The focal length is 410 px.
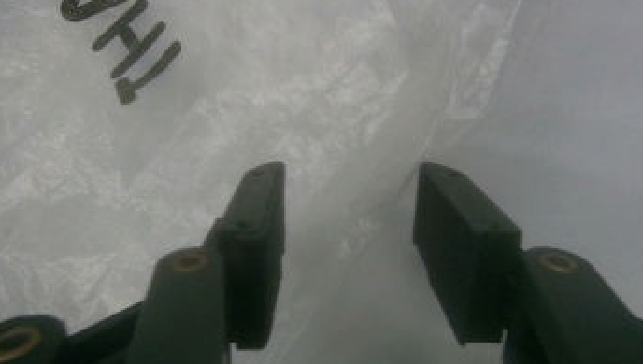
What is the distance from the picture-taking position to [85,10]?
0.161 meters

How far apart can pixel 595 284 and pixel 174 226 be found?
11.1cm

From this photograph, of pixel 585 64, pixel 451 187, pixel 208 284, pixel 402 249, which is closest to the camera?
pixel 208 284

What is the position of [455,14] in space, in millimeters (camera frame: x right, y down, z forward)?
(41, -52, 123)

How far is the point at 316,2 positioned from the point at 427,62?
0.142ft

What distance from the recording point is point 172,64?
5.79 inches

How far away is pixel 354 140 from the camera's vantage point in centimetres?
11.9

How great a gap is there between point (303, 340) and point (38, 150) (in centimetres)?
12.5

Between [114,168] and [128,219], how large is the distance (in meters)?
0.021

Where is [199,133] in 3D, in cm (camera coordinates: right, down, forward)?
(-4.2, -1.7, 13.7)

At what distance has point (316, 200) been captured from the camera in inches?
4.55

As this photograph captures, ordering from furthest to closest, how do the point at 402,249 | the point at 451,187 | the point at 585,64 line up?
the point at 585,64
the point at 402,249
the point at 451,187

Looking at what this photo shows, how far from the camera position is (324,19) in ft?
0.432

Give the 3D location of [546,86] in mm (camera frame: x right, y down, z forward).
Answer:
(72, -31, 130)

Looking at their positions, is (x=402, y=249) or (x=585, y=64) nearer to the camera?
(x=402, y=249)

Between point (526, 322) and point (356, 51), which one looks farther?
point (356, 51)

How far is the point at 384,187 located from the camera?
0.379 ft

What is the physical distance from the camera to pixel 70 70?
15.8 centimetres

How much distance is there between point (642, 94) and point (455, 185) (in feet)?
0.277

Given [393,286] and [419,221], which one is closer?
[419,221]

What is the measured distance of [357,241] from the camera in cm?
11.5

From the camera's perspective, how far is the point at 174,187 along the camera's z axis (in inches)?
5.30

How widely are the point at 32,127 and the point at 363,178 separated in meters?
0.133
